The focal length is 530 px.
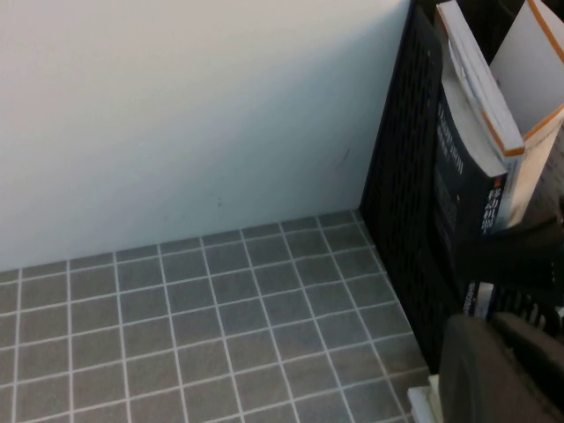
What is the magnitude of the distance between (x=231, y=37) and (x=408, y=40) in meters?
0.175

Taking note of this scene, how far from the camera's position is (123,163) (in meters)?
0.542

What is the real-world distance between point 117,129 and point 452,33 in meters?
0.320

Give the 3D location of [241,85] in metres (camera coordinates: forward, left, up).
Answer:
(0.517, 0.036, 0.130)

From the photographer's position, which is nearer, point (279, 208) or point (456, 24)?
point (456, 24)

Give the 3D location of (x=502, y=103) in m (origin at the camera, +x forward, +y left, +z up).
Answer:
(0.411, -0.172, 0.088)

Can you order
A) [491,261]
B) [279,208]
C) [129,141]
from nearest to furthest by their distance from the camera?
[491,261] < [129,141] < [279,208]

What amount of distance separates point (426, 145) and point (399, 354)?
8.72 inches

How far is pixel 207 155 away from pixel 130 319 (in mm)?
193

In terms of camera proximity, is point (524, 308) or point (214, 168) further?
point (214, 168)

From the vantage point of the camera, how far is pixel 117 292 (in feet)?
1.947

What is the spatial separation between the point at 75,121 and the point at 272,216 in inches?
10.41

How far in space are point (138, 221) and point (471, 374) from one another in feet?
1.813

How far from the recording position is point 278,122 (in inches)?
22.18

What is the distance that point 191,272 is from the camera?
24.36 inches

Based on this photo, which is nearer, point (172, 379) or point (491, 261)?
point (491, 261)

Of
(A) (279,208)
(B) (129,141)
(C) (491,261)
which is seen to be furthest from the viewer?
(A) (279,208)

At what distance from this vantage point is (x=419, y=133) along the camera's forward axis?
1.673ft

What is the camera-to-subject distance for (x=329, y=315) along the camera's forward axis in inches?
23.21

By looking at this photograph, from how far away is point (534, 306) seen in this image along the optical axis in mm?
390

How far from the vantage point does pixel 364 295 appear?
0.612 meters

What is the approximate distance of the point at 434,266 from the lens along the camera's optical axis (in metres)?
0.511

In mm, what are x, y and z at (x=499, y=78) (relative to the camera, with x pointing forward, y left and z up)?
(524, -215, 137)
